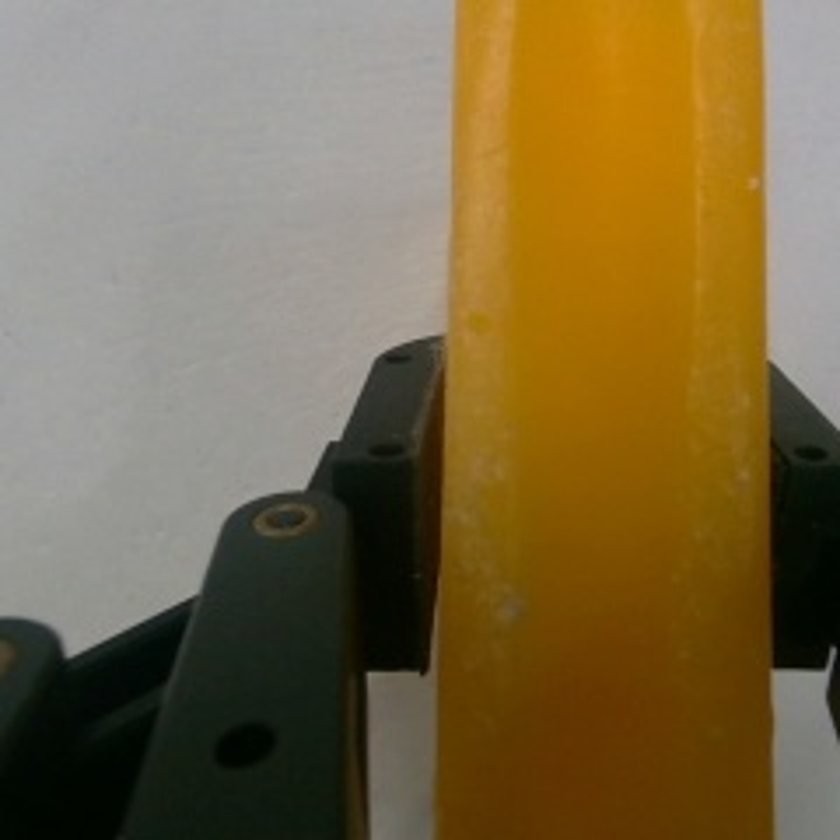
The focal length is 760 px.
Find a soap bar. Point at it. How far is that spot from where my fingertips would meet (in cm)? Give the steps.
Where the fingertips would meet: pixel (551, 387), depth ≈ 10.8 cm
Soap bar: pixel (603, 673), depth ≈ 7.2 cm
Forward = object depth - fingertip depth = 7.2 - 10.8 = -3.6 cm
Right of the fingertips ≈ 0.3 cm
Down from the fingertips ≈ 2.9 cm
Total distance = √(forward² + right² + down²) = √((-3.6)² + 0.3² + 2.9²) = 4.6 cm
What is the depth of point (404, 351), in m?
0.112
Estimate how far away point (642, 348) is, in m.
0.076
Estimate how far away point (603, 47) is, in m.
0.078
